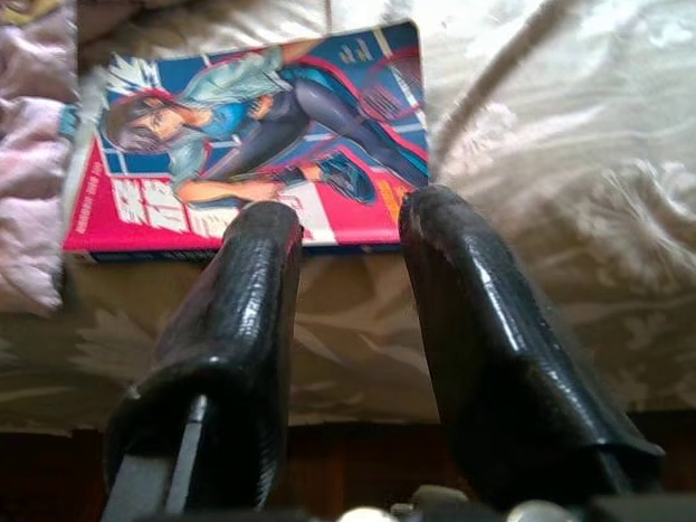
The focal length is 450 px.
> Compute the depth of the surface at (335, 376) in camera coordinates.
27.1 centimeters.
> How far is the surface at (8, 344) from where the picture was taken?
27.9 centimeters.
> Nearer to camera: the surface at (259, 131), or the surface at (426, 19)?
The surface at (259, 131).
> Let me know the depth of the surface at (692, 211).
23.9 centimeters.
> How much distance lies between the surface at (259, 131) and the surface at (335, 376), point to point?
15.4 centimeters.
> What's the camera depth reading for the surface at (49, 30)?
28.9 centimeters.
